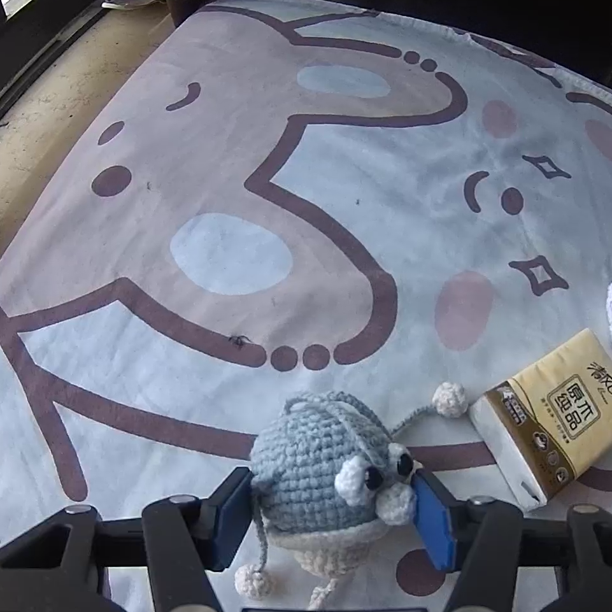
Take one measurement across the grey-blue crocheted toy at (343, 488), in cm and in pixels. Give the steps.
True size ≈ 5.5 cm
Opposite edges: (252, 448), (412, 518)
Size in the image = √((412 − 252)² + (518 − 448)²) = 175 px
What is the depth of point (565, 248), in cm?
25.7
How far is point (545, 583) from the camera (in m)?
0.183
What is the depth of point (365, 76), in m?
0.297
